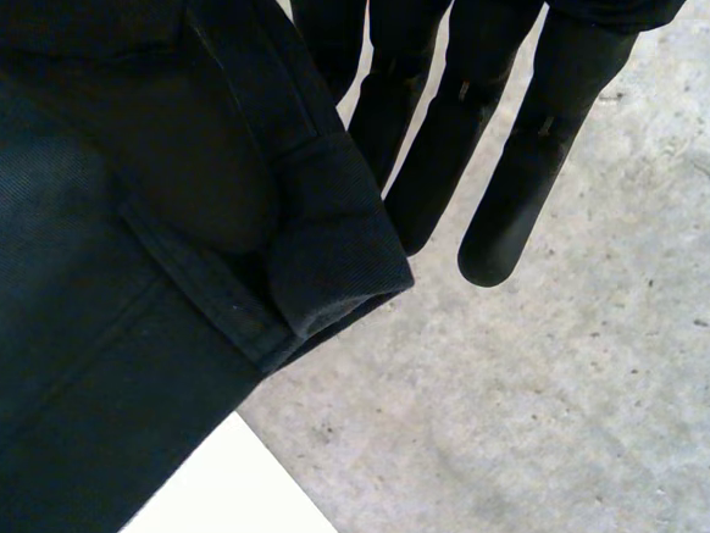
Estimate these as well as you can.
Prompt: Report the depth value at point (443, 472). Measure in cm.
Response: 53 cm.

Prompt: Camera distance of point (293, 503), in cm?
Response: 55 cm.

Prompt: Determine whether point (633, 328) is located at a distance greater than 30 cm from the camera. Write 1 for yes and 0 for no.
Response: 1

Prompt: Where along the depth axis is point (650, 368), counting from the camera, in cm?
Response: 48 cm.

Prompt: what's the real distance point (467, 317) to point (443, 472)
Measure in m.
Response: 0.17 m.

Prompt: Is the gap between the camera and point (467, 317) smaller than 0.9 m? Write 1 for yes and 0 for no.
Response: 1

